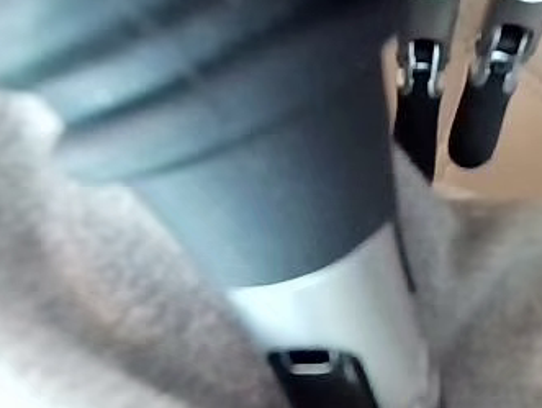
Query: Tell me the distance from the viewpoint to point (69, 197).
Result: About 90 millimetres
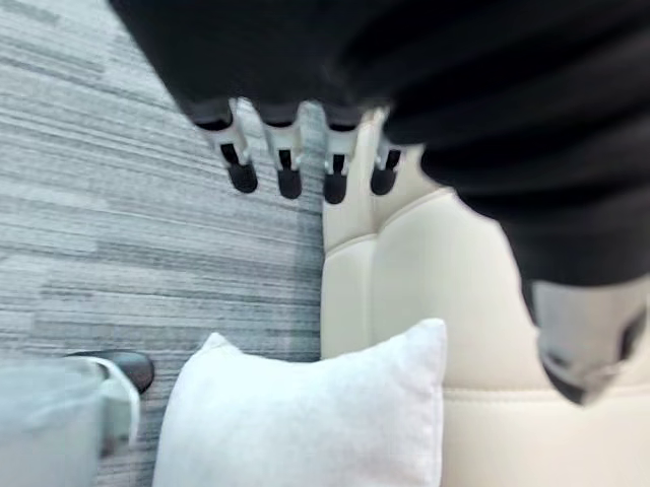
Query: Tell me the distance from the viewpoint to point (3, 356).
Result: About 357 millimetres
